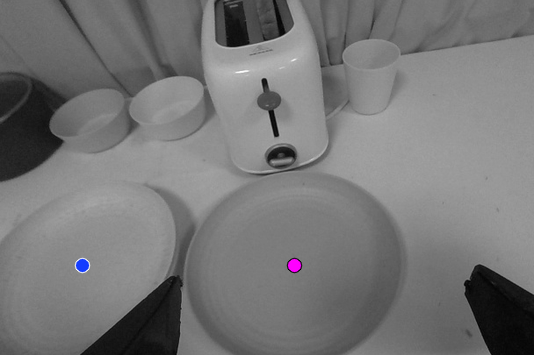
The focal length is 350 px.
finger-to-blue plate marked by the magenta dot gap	281mm.
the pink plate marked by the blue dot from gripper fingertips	404mm.
